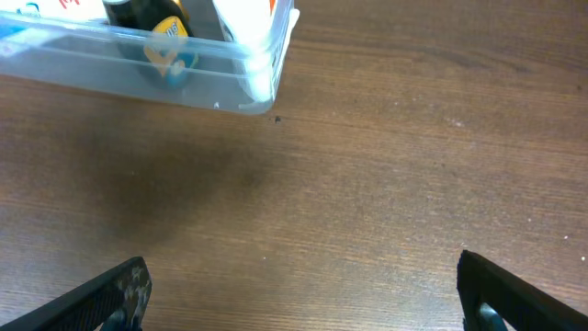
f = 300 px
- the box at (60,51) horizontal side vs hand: left
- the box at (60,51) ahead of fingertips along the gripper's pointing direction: 16.5 cm
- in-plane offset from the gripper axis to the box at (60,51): 17.6 cm left and 5.6 cm up
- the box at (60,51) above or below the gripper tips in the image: above
